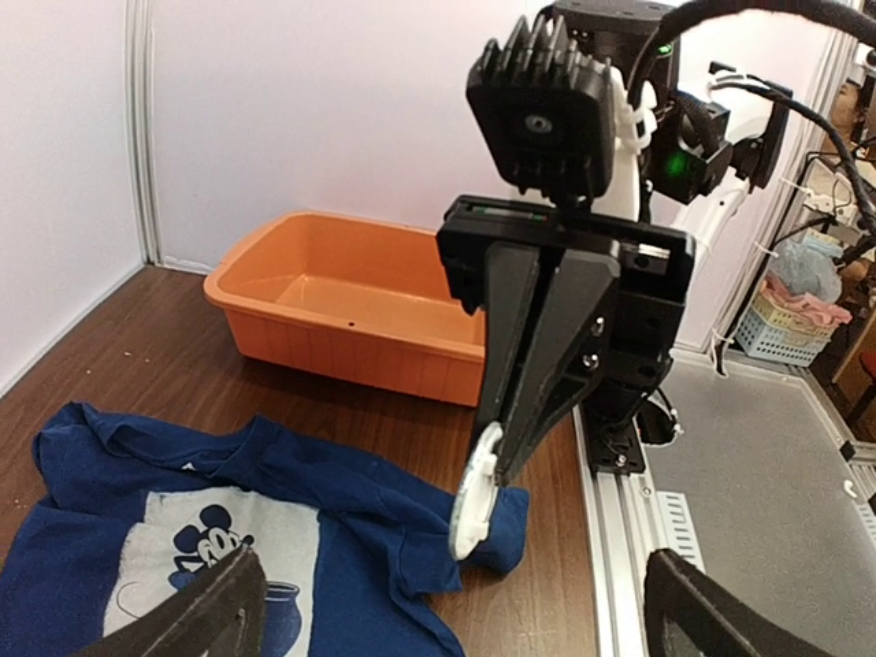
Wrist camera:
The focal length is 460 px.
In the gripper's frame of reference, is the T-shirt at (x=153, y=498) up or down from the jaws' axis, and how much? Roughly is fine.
It's 19 cm down in the gripper's frame.
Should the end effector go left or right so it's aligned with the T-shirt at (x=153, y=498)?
The T-shirt at (x=153, y=498)? left.
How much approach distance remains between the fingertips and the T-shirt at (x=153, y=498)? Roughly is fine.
I'd say 19 cm.
